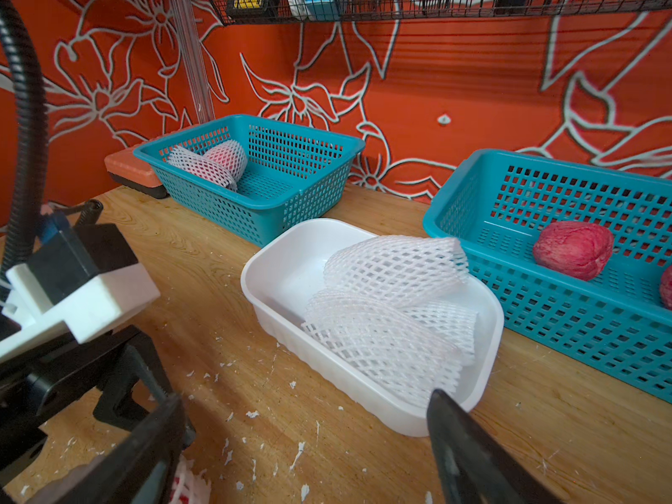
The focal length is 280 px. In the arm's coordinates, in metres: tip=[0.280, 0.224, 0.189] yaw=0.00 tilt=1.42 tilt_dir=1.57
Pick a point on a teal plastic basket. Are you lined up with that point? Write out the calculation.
Teal plastic basket: at (603, 321)
Where the gripper would land if lowered vertically: below the picture
Offset right in the picture: about 0.247 m
Offset up in the picture: about 0.113 m
Picture right, in the arm's axes = (cos(yaw), sin(yaw)) = (cos(0.00), sin(0.00)) = (1.000, 0.000)
Picture up, in the arm's axes = (-sin(yaw), cos(yaw)) = (0.000, 1.000)
Move = offset right * picture right + offset up * picture up = 0.247 * (1.000, 0.000) + 0.113 * (0.000, 1.000) = (0.247, 0.113) m
New position = tip + move = (0.280, 0.224) + (0.247, 0.113) = (0.527, 0.337) m
Distance to move = sqrt(0.247^2 + 0.113^2) = 0.272 m
Lined up (within 0.02 m)? 0.272 >= 0.02, so no
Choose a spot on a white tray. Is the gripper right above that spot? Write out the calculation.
White tray: at (281, 275)
Where the gripper would land if lowered vertically: below the picture
Offset right in the picture: about -0.041 m
Offset up in the picture: about 0.233 m
Picture right, in the arm's axes = (cos(yaw), sin(yaw)) = (cos(0.00), sin(0.00)) = (1.000, 0.000)
Picture up, in the arm's axes = (-sin(yaw), cos(yaw)) = (0.000, 1.000)
Move = offset right * picture right + offset up * picture up = -0.041 * (1.000, 0.000) + 0.233 * (0.000, 1.000) = (-0.041, 0.233) m
New position = tip + move = (0.280, 0.224) + (-0.041, 0.233) = (0.239, 0.457) m
Distance to move = sqrt((-0.041)^2 + 0.233^2) = 0.237 m
Lined up (within 0.02 m)? 0.237 >= 0.02, so no
